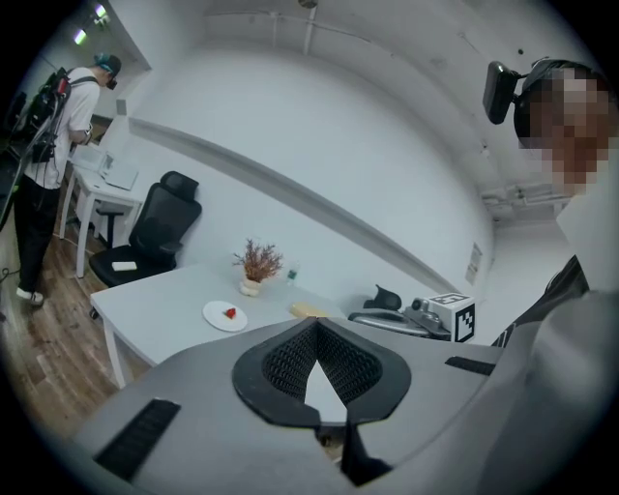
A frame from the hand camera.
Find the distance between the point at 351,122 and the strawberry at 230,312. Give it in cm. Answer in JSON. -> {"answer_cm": 156.5}
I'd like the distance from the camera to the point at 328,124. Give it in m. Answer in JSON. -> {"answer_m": 0.992}
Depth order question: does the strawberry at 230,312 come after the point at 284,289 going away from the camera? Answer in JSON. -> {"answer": false}
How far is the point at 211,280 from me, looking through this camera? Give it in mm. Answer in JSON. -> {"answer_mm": 581}
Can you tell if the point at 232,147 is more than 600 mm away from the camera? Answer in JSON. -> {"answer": true}
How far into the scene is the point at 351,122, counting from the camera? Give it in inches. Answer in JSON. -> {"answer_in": 40.1}
